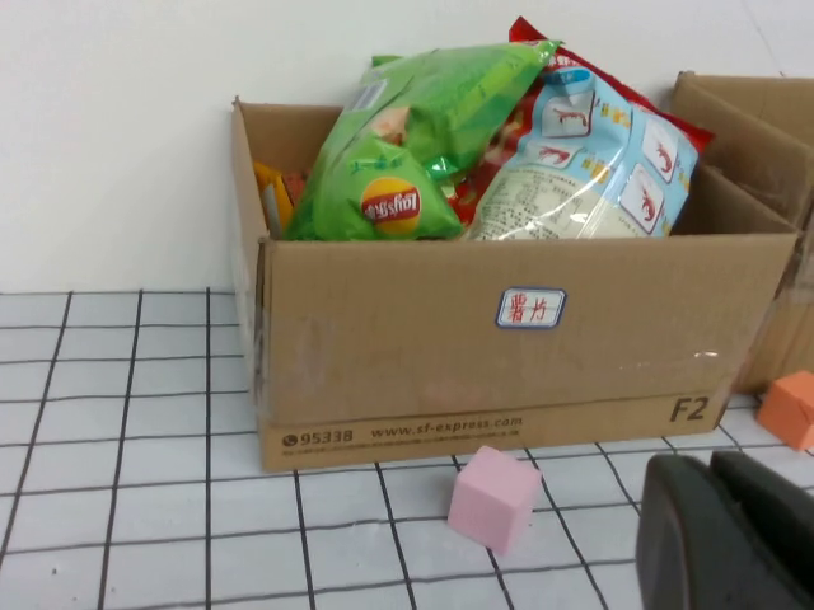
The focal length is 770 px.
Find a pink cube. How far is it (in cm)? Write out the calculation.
Position in the image: (495, 500)
Opposite edges: (472, 539), (514, 457)
Span in the image = sqrt((514 - 472)^2 + (539 - 457)^2) = 92 px
Actual span ≈ 5.0 cm
Depth = focal length * actual span / span in the image = 770 * 5.0 / 92 = 41.8 cm
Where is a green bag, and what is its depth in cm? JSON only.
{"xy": [396, 153], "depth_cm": 39.5}
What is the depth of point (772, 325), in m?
0.521
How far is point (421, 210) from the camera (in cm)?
37.7
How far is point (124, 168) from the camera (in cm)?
54.1
